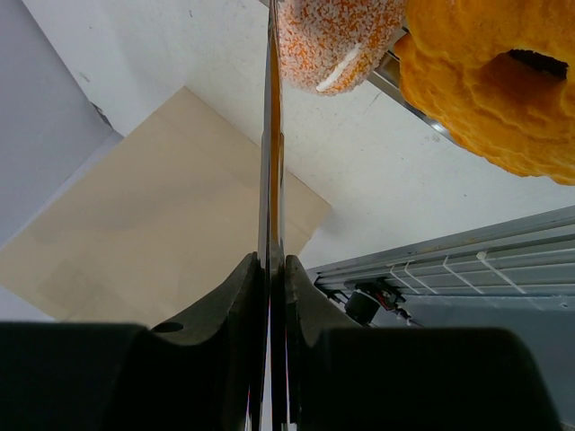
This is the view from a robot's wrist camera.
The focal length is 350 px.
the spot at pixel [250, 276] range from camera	113 mm
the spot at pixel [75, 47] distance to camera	595 mm
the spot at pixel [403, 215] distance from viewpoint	406 mm
